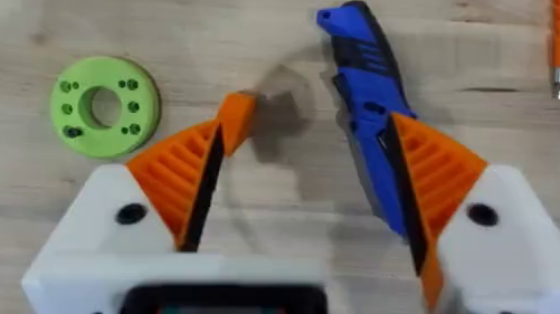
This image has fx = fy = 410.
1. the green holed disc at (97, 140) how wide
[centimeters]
9.2
